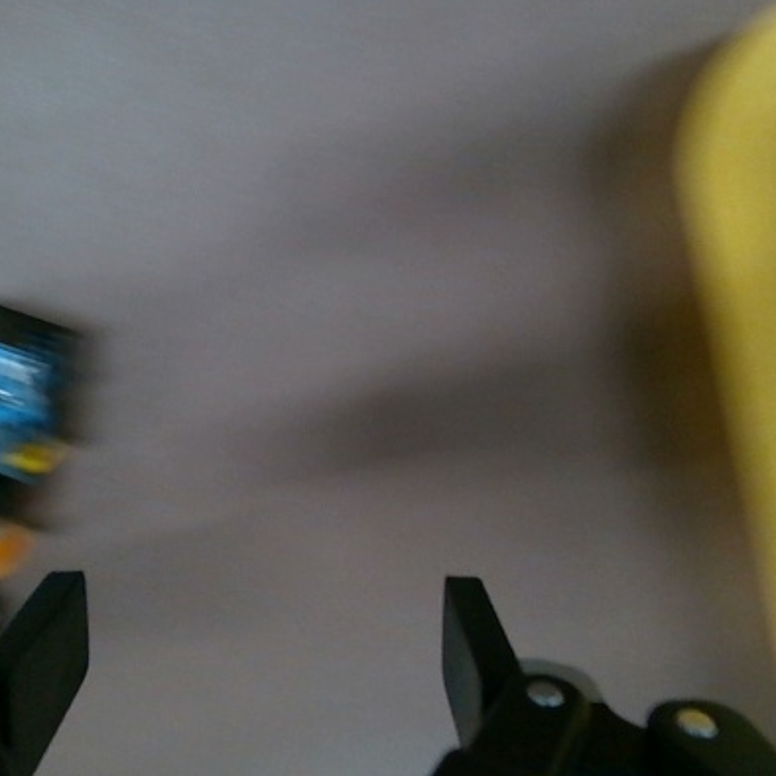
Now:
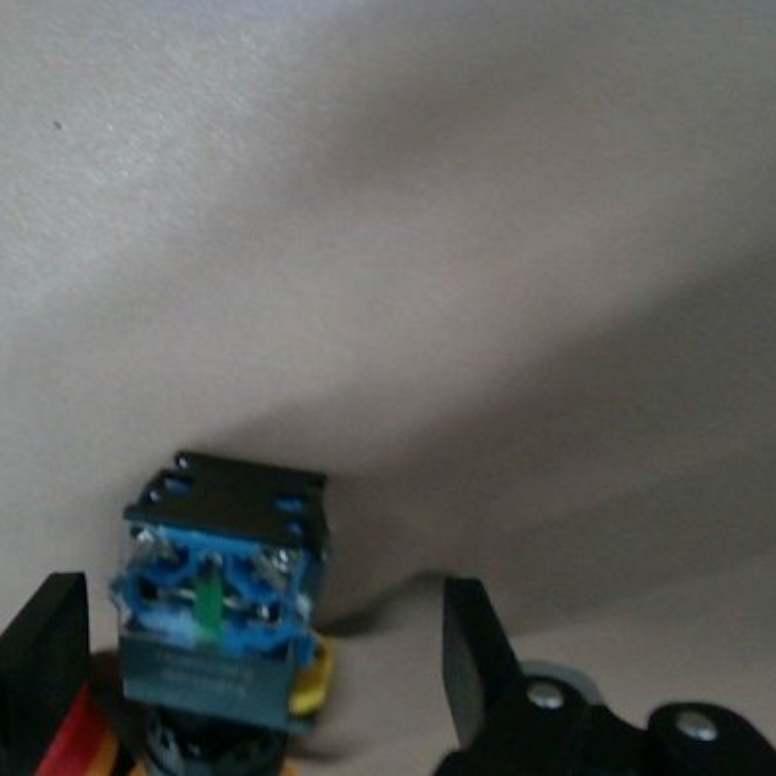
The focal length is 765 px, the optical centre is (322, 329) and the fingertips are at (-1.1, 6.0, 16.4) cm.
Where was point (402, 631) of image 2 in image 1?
[115, 446]
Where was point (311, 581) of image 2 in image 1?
[50, 386]
